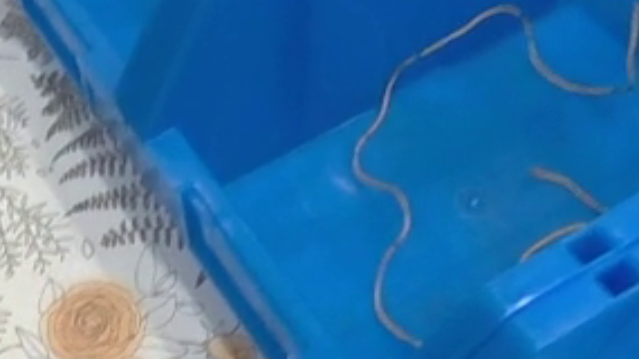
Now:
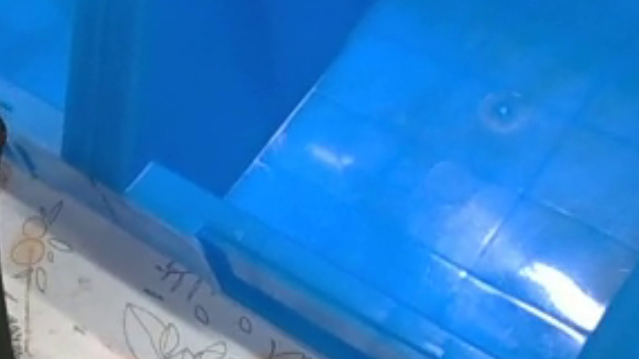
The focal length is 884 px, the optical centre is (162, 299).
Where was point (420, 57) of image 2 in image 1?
out of view
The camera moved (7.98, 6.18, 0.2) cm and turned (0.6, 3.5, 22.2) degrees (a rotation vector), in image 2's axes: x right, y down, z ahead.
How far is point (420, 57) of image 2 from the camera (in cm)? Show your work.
In image 1: out of view, so can't triangulate
Depth ≈ 31.7 cm
